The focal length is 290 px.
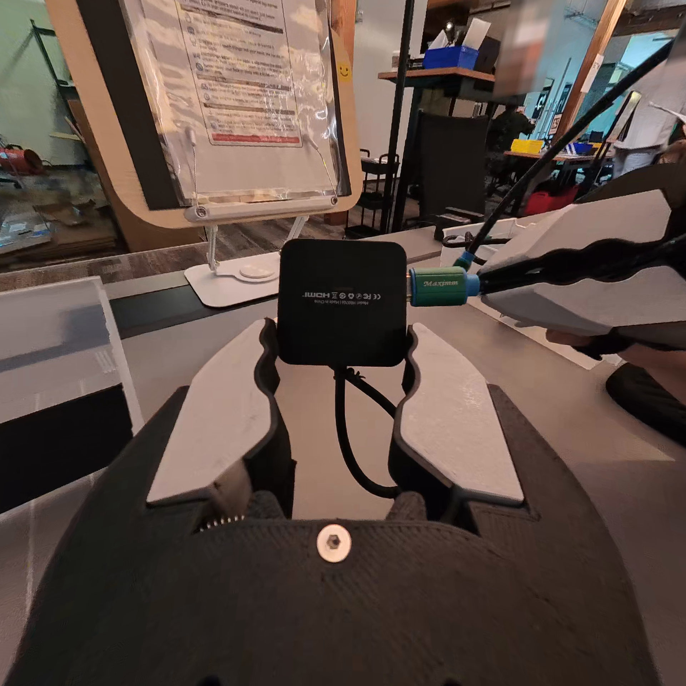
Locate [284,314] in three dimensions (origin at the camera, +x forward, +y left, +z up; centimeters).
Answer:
(13.3, 2.7, 1.3)

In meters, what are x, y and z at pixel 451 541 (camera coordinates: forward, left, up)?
(0.050, -0.019, -0.034)

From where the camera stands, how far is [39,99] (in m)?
4.377

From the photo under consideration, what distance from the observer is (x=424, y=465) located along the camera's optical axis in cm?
6.7

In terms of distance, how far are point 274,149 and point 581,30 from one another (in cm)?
755.5

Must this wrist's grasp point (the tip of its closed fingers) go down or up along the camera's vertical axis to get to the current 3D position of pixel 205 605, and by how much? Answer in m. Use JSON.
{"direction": "down", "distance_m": 0.048}

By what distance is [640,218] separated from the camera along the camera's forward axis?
13.6 cm

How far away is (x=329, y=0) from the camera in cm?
219.8

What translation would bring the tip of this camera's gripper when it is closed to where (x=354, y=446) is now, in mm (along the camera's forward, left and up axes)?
(120, -11, -104)

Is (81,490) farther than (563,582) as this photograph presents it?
Yes

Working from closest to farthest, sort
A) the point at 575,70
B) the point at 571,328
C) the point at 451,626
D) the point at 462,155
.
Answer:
the point at 451,626
the point at 571,328
the point at 462,155
the point at 575,70

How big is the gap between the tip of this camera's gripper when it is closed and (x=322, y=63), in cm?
45.0

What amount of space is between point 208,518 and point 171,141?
40.7 cm

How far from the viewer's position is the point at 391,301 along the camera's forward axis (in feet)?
0.443

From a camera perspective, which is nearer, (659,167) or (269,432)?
(269,432)

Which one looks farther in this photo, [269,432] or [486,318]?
[486,318]

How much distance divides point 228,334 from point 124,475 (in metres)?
0.341

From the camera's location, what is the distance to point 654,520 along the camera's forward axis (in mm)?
229

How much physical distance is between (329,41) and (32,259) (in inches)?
111.37

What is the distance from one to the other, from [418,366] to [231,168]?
386 mm

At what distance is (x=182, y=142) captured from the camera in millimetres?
329

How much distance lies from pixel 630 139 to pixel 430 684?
2.924 meters

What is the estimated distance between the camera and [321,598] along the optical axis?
0.044 meters

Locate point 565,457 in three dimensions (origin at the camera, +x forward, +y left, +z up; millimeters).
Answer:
(269, -208, -107)

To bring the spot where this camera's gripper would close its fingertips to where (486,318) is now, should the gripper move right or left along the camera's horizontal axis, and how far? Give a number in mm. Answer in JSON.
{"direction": "right", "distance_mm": 229}

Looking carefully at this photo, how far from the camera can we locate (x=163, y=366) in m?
0.331

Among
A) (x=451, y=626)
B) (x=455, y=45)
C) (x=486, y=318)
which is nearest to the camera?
(x=451, y=626)
